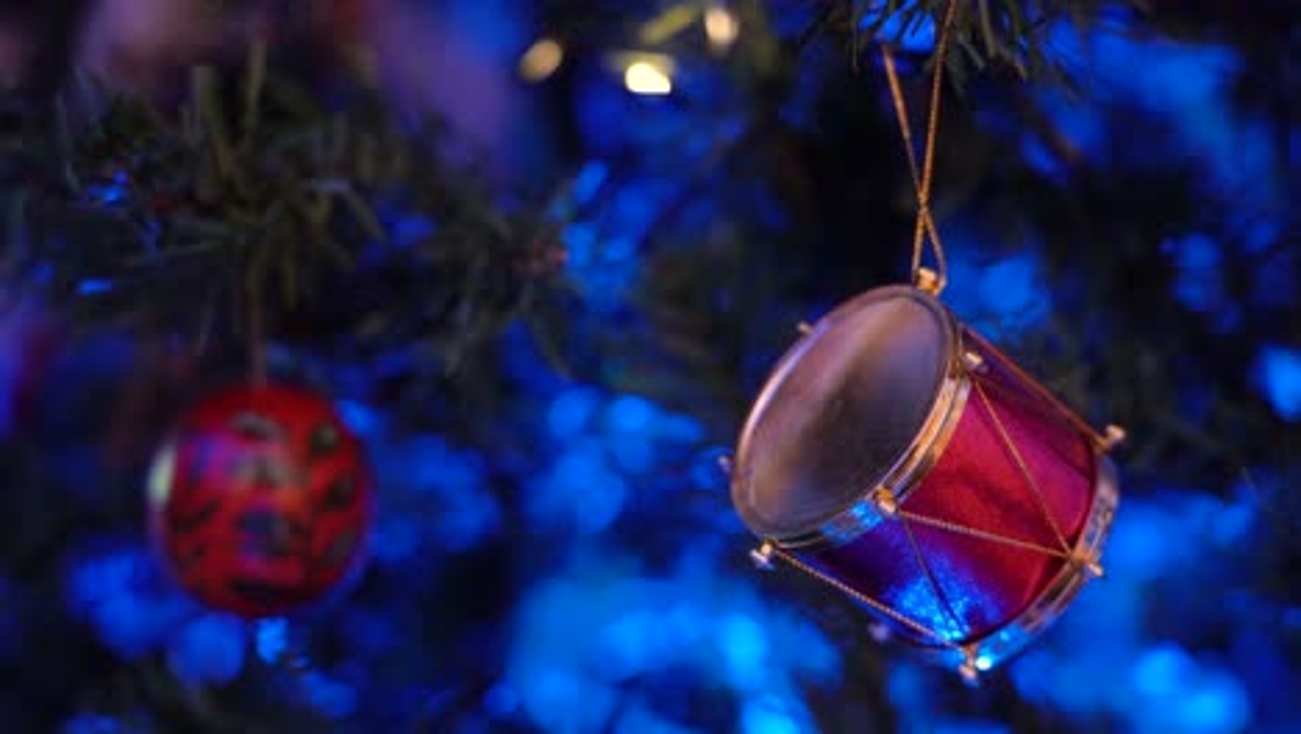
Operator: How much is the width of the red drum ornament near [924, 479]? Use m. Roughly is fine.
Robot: 0.05 m
